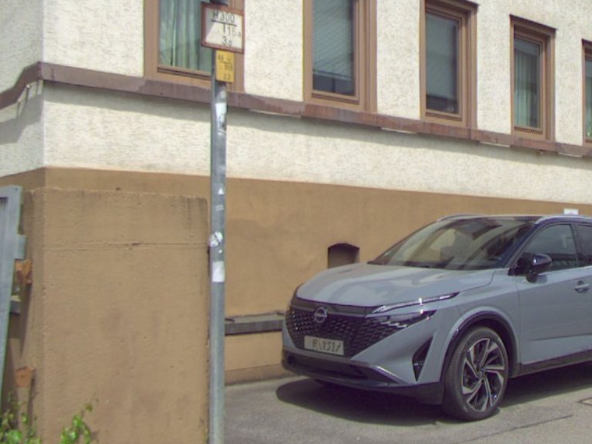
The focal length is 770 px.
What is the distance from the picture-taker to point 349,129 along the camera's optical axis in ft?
28.2

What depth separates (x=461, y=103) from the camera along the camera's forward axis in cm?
996

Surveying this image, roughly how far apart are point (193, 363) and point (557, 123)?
6851 millimetres

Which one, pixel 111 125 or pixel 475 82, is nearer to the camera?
pixel 111 125

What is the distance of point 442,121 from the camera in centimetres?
941

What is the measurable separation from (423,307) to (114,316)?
106 inches

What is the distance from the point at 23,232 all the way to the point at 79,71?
11.3 ft

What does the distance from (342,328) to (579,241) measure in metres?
2.53

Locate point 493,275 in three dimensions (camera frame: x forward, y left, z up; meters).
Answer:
(6.05, -1.57, -0.41)

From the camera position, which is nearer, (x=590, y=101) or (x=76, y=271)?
(x=76, y=271)

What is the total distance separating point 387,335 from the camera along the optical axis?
563 cm

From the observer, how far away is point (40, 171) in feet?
21.5

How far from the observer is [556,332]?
648 cm

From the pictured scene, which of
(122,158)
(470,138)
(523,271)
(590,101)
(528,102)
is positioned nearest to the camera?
(523,271)

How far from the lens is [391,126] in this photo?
8.99 m

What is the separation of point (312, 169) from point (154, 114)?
1.88 m

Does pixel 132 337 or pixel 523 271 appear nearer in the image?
pixel 132 337

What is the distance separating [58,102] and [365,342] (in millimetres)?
3184

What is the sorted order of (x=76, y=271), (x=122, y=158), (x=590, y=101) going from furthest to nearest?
(x=590, y=101) > (x=122, y=158) > (x=76, y=271)

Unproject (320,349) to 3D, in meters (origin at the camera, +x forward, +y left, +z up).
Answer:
(6.12, -0.20, -0.97)

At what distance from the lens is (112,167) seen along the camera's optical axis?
22.2ft

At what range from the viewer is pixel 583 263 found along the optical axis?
7005mm

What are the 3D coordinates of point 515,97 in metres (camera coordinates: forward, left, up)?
(10.81, -3.11, 1.69)
